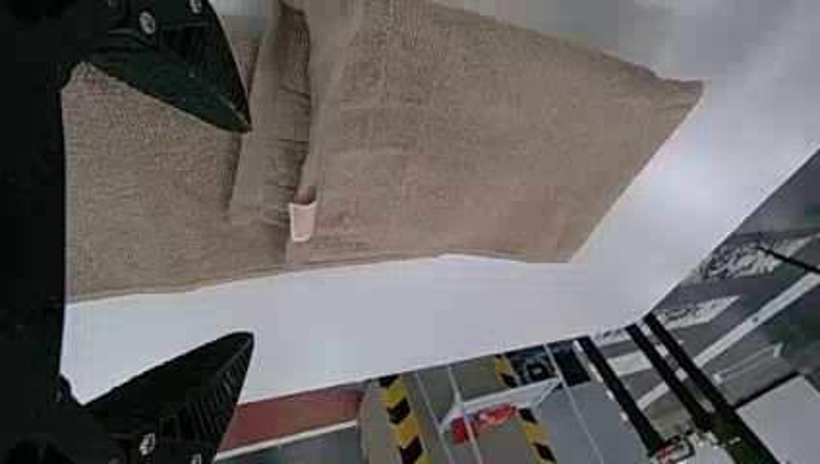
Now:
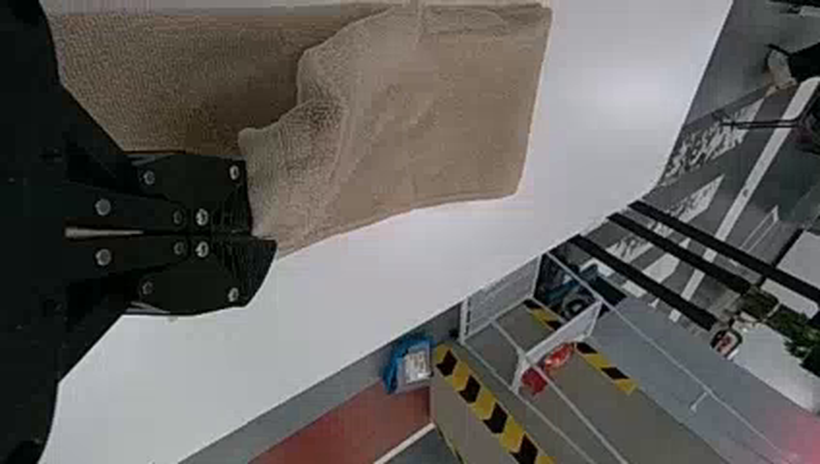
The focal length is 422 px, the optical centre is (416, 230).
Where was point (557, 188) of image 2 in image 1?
[506, 302]
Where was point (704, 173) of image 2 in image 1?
[721, 287]
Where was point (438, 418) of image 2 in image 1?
[362, 420]
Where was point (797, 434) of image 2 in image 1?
out of view
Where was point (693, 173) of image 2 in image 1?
[709, 283]
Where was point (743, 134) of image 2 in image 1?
[776, 264]
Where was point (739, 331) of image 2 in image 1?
[694, 444]
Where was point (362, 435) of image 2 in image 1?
[283, 409]
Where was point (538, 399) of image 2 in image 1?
[457, 450]
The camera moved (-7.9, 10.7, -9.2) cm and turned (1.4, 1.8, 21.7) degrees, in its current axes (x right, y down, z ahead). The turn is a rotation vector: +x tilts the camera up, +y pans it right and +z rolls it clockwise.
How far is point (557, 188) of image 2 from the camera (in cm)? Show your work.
In image 1: (506, 302)
Lens distortion: small
Corrected for the turn = (506, 302) rotated by (-1.4, -1.8, -21.7) degrees = (515, 276)
Parallax in y = 276 - 188 = 88 px
Pixels from centre = 276 - 230 = 46 px
Depth = (focal length * move down - pixels from centre * move ahead) / parallax = (422 * 10.7 - 46 * (-9.2)) / 88 = (4515.4 - (-423.2)) / 88 = 4938.6 / 88 = 56.1 cm
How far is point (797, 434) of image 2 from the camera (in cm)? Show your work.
In image 1: out of view, so can't triangulate
Estimated depth ≈ 187.2 cm
